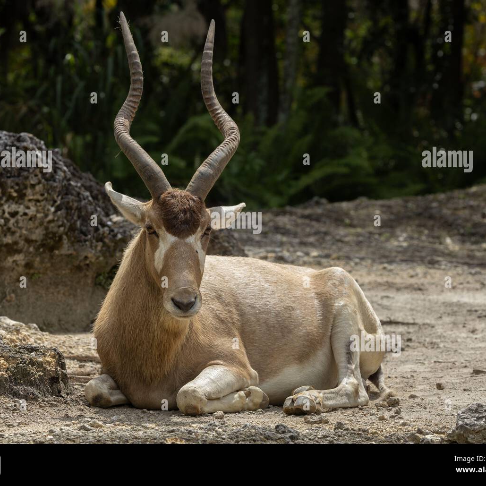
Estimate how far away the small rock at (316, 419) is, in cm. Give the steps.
Opposite edges: (303, 419), (328, 418)
Real span ≈ 16.5 cm
Apparent span = √((328 − 303)² + (419 − 418)²) = 25 px
Focal length ≈ 870 px
Depth = focal length × real span ÷ apparent span = 870 × 16.5 ÷ 25 = 574.2 cm
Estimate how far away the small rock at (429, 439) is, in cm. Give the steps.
Opposite edges: (420, 439), (442, 439)
Real span ≈ 13.2 cm
Apparent span = 442 − 420 = 22 px
Depth = focal length × real span ÷ apparent span = 870 × 13.2 ÷ 22 = 522.0 cm
